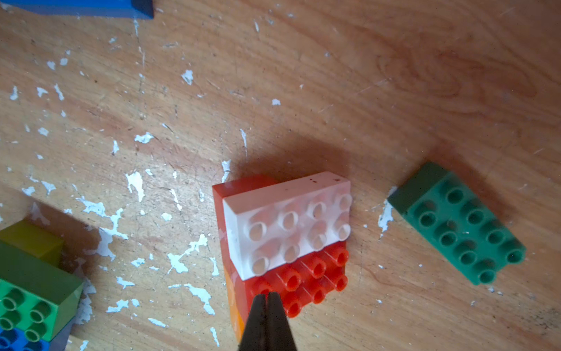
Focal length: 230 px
> Give me the depth of the red studded brick @ (304,284). [mm]
Seen from the camera, the red studded brick @ (304,284) lies at a depth of 124 millimeters.
> distance the red studded brick @ (304,284) and the white eight-stud brick @ (287,223)
[mm]
Measured point to point, the red studded brick @ (304,284) and the white eight-stud brick @ (287,223) are 38 millimeters apart.
> How far is the white eight-stud brick @ (287,223) from me, looking through this camera? [mm]
The depth of the white eight-stud brick @ (287,223) is 108 millimeters.
> How far is the spot at pixel (269,303) from where the picture was taken? [mm]
The spot at pixel (269,303) has a depth from the camera of 88 millimeters.
> Can you tell how far the spot at pixel (181,228) is from the camera? [mm]
Measured from the camera, the spot at pixel (181,228) is 157 millimeters away.
> Give the depth of the spot at pixel (297,209) relative to the camera. [mm]
The distance between the lens and the spot at pixel (297,209) is 110 millimeters.
> From where this photo was taken, how far away is the spot at pixel (311,83)? [mm]
The depth of the spot at pixel (311,83) is 130 millimeters.
> What's the camera's distance to the spot at pixel (264,306)? [mm]
From the viewpoint of this photo, the spot at pixel (264,306) is 87 millimeters away.
